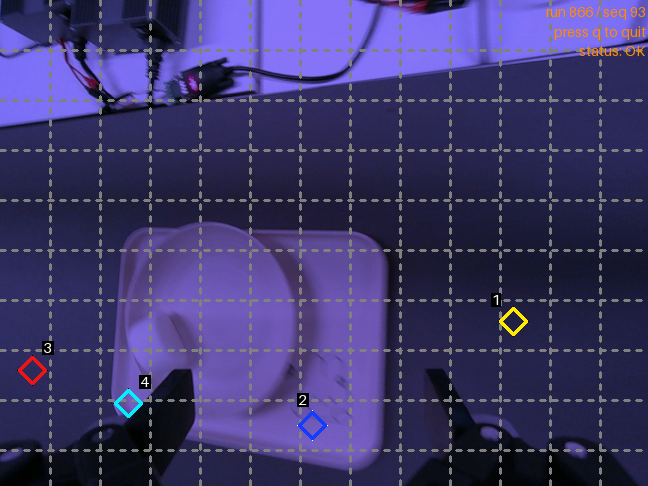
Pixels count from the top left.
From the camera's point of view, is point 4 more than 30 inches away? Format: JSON {"estimate": false}
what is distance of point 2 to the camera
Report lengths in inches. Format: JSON {"estimate_in": 15.1}
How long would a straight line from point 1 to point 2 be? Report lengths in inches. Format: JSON {"estimate_in": 8.4}
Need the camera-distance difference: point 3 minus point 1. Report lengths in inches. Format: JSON {"estimate_in": 6.1}
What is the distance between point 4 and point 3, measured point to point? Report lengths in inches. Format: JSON {"estimate_in": 6.1}
